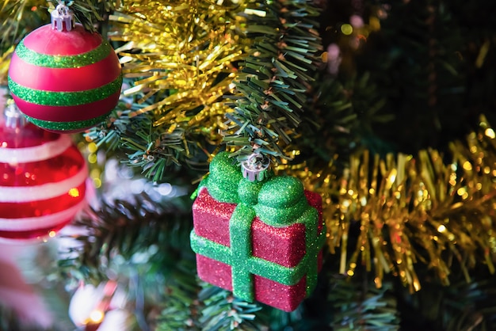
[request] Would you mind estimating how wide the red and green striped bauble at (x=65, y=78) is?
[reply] 2.1 inches
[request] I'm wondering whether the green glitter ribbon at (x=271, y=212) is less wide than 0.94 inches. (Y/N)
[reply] N
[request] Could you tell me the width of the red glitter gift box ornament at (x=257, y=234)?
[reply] 2.8 inches
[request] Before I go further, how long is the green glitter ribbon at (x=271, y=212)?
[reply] 3.3 inches
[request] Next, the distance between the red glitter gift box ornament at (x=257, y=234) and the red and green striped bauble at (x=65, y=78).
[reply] 4.7 inches
